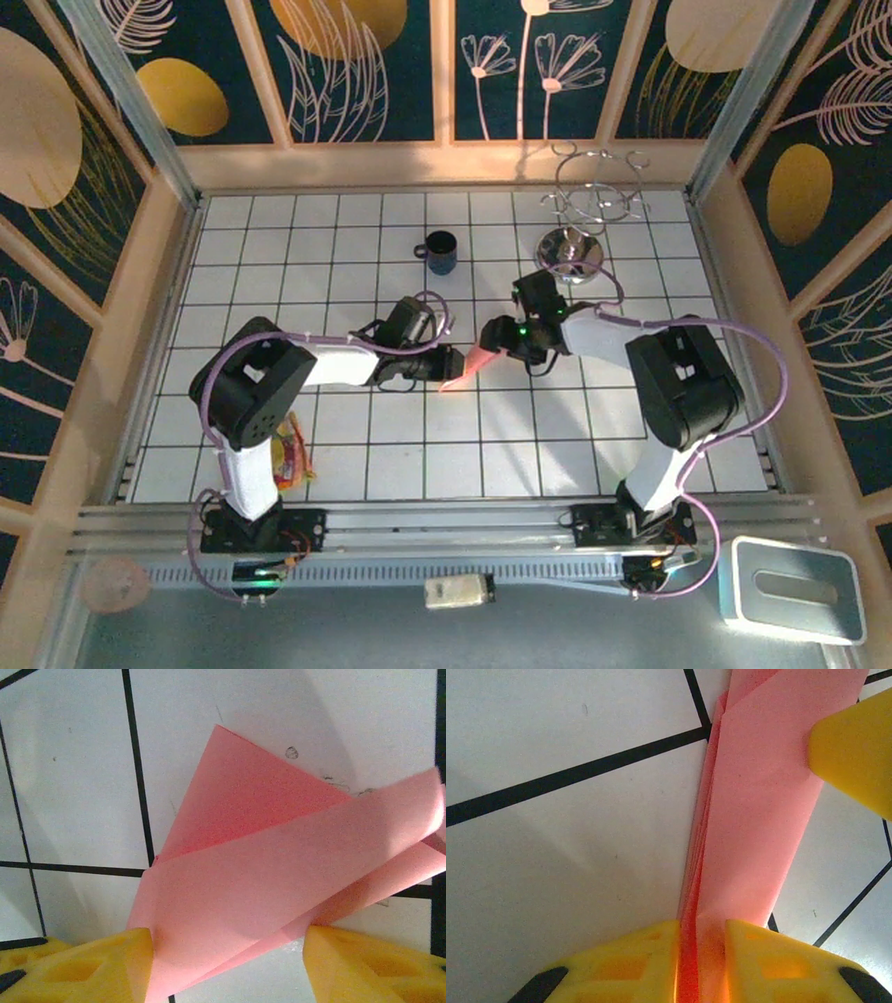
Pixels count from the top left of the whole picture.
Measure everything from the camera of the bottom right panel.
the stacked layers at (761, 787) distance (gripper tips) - 51 millimeters.
